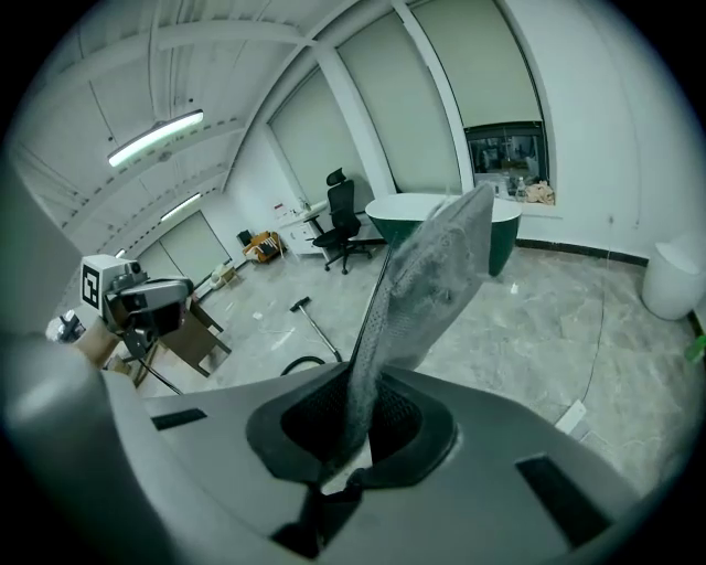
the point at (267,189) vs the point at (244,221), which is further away point at (244,221)
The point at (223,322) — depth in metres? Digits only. 2.36
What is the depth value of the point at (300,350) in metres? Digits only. 1.31
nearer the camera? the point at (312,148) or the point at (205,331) point at (205,331)
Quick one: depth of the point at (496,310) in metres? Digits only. 0.90
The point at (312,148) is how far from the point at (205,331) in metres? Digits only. 2.81
